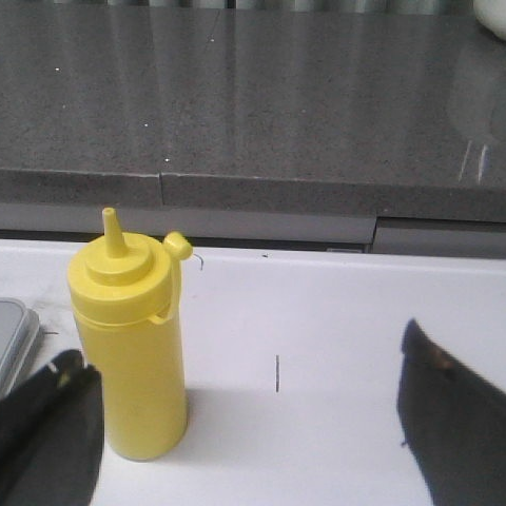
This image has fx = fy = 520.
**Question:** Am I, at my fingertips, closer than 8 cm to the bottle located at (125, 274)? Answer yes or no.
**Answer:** no

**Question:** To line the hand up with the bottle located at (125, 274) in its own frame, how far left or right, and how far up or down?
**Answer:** left: 6.4 cm and down: 4.5 cm

